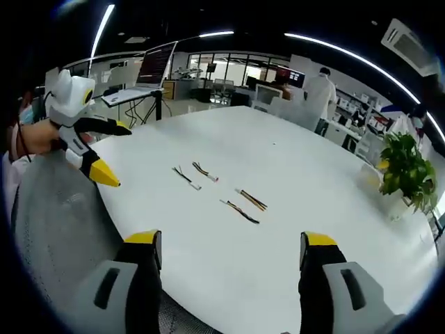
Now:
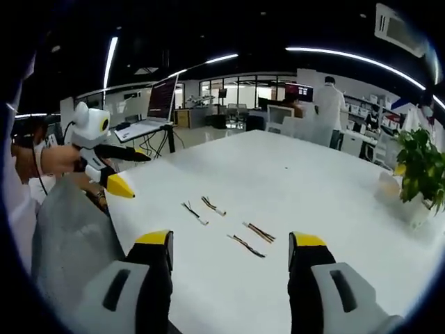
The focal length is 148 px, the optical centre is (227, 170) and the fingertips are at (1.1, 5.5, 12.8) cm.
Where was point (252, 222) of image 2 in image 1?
[244, 190]
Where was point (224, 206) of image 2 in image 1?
[215, 173]
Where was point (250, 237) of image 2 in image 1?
[243, 203]
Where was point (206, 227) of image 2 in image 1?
[198, 191]
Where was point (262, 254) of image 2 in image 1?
[256, 220]
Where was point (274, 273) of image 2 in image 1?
[269, 239]
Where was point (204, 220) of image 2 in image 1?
[197, 185]
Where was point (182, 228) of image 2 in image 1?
[174, 193]
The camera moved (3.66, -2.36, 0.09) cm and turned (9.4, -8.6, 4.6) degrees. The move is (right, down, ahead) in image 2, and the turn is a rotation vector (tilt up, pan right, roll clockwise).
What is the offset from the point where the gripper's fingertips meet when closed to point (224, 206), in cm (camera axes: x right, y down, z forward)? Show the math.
Same point in image 1: (215, 173)
Lens distortion: small
Without the rotation = (215, 173) rotated by (-9.4, 8.6, -4.6) degrees = (239, 198)
Disparity in x = 239 - 224 = 15 px
Pixels from centre = 239 - 227 = 12 px
Depth = (focal length × move right - pixels from centre × move ahead) / disparity = (148 × 3.66 - 12 × 0.09) / 15 = (541.68 - 1.08) / 15 = 540.6 / 15 = 36.0 cm
Right of the camera ≈ -0.7 cm
Down from the camera ≈ 9.1 cm
Offset = (right, down, depth) - fingertips = (-0.7, 9.1, 36.0) - (1.1, 5.5, 12.8) = (-1.8, 3.6, 23.2) cm
Would the fingertips close on that exact spot? no
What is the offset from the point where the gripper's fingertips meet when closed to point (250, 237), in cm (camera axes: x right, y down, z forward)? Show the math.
Same point in image 1: (243, 203)
Lens distortion: too large to triangulate
Depth ≈ 27.5 cm
Right of the camera ≈ 4.8 cm
Down from the camera ≈ 13.8 cm
Offset = (right, down, depth) - fingertips = (4.8, 13.8, 27.5) - (1.1, 5.5, 12.8) = (3.7, 8.3, 14.7) cm
Would the fingertips close on that exact spot? no
